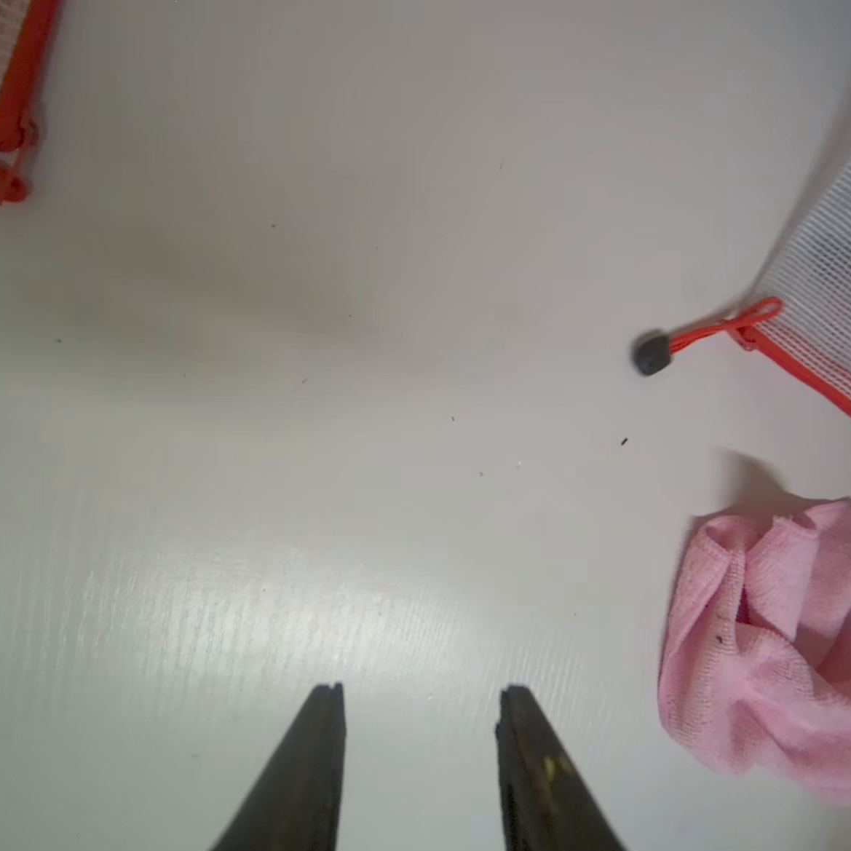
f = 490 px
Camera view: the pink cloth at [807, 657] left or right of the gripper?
right
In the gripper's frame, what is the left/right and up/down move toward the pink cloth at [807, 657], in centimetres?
22 cm to the right; 15 cm down
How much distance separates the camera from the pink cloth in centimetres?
28 cm
